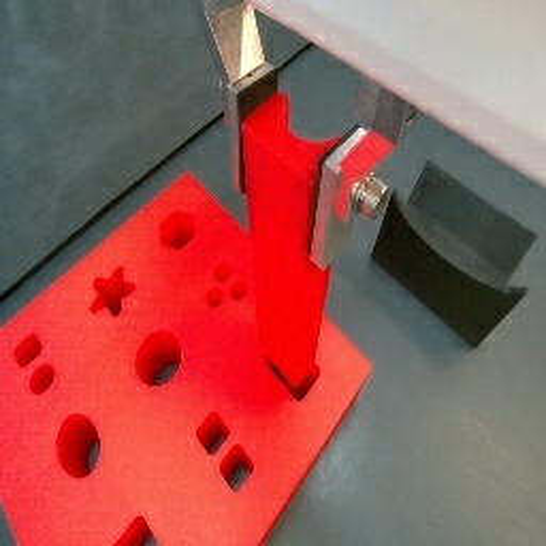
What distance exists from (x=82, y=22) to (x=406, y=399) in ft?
1.412

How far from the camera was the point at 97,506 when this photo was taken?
212mm

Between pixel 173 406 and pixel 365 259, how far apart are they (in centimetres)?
22.4

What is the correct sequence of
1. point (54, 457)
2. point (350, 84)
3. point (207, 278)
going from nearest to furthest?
point (54, 457) < point (207, 278) < point (350, 84)

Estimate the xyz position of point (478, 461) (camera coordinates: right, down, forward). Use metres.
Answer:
(0.174, 0.114, 0.270)

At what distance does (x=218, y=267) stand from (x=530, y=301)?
311 mm

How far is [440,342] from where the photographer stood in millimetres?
315

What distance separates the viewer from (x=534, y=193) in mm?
394

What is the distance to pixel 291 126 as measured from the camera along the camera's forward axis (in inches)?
17.51

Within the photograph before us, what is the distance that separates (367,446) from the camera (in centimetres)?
27.6

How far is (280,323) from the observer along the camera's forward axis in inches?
7.68

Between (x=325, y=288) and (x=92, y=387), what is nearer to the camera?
(x=325, y=288)

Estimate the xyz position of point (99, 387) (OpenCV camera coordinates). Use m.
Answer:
(-0.124, 0.062, 0.245)

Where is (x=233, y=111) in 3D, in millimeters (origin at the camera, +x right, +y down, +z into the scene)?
(-13, -48, 131)

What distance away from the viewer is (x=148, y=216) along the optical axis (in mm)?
313

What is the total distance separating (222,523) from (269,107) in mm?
186

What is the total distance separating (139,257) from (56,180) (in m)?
0.136

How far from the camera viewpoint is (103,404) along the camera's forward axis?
0.787 feet

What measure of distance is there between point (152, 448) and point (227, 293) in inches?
4.09

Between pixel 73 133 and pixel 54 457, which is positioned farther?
pixel 73 133

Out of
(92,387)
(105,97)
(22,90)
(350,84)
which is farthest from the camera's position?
(350,84)

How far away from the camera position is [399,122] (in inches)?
3.70

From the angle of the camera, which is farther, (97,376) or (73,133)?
(73,133)
